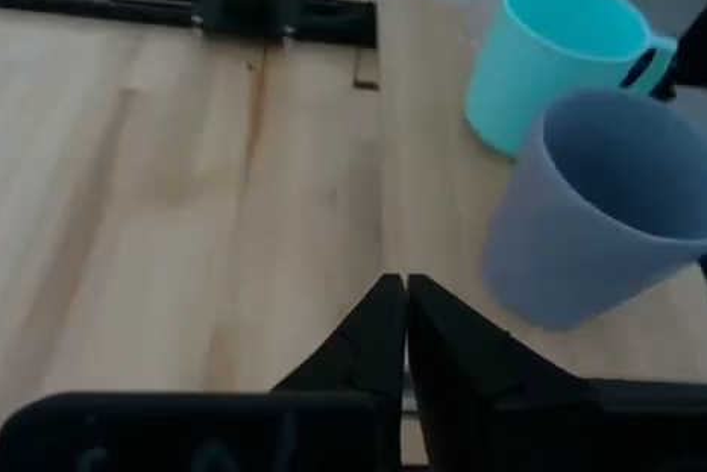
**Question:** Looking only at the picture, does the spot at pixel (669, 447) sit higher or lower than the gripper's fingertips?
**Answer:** lower

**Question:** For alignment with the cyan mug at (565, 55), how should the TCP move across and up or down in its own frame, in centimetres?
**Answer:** 9.3 centimetres to the right / 4.8 centimetres up

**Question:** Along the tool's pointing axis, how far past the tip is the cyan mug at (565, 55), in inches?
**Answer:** 6.8 inches

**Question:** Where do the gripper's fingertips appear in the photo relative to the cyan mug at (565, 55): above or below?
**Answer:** below

